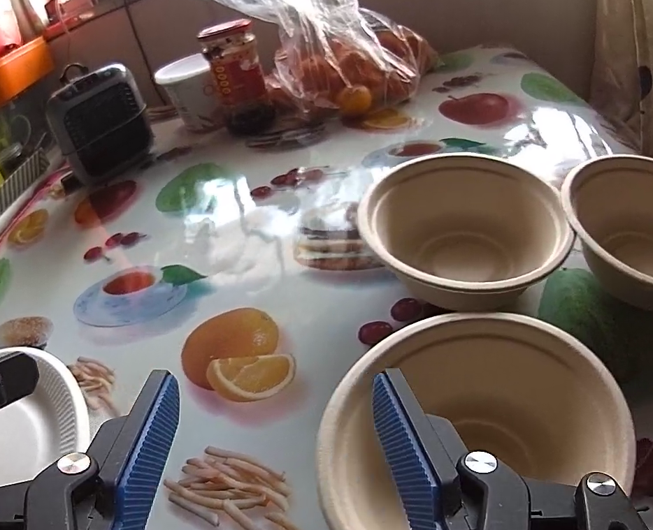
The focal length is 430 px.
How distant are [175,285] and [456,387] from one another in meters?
0.220

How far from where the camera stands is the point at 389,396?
106 millimetres

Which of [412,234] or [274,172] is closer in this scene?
[412,234]

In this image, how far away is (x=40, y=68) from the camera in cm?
61.5

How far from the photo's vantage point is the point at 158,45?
67.4 cm

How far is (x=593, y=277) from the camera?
248 mm

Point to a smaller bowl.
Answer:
(651, 225)

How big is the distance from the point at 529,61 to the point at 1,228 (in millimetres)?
822

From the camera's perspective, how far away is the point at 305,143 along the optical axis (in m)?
0.450

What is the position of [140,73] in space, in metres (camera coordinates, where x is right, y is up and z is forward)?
(-0.345, 0.369, 0.707)

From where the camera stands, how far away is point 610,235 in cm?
25.8

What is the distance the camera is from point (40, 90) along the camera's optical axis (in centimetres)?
64.2

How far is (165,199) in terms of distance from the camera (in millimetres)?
418

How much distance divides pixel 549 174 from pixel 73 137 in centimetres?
50.4

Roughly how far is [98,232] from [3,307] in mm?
130

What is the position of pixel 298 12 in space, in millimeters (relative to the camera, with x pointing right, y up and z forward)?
(-26, 307, 460)

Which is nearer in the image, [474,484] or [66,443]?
[474,484]

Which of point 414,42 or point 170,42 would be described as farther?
point 170,42
